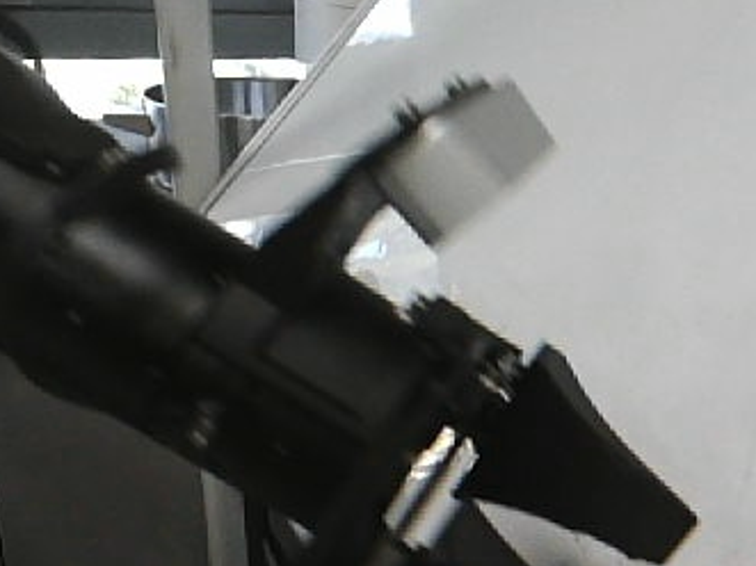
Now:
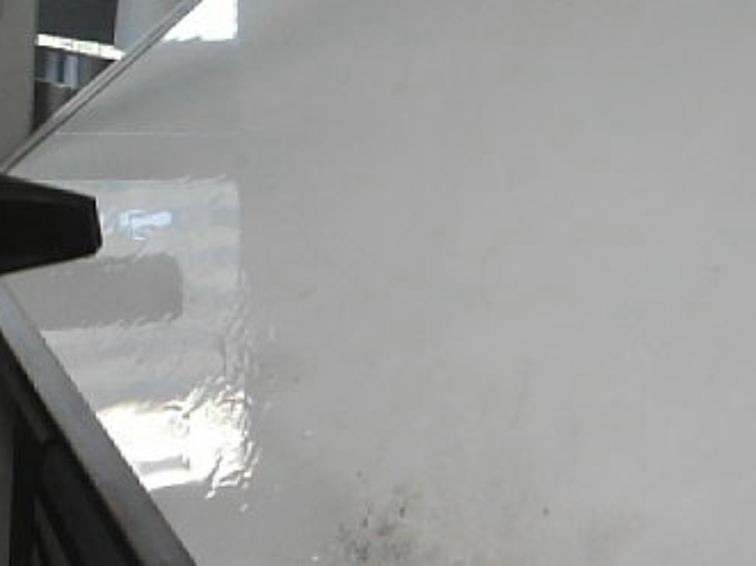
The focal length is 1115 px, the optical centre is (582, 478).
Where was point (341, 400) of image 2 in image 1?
hidden
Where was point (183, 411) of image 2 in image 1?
hidden
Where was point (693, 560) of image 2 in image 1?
out of view
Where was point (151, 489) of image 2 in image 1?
hidden
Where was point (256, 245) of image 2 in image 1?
[447, 274]
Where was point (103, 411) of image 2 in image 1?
hidden
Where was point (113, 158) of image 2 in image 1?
[301, 189]
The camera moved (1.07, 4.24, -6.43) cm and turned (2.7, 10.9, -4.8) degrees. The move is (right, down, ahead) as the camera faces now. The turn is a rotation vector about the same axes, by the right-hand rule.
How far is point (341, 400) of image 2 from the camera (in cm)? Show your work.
Match in image 1: hidden, so can't triangulate
Depth by eye: about 52.9 cm
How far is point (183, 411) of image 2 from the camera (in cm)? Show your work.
Match in image 1: hidden, so can't triangulate
Depth by eye: about 58.6 cm
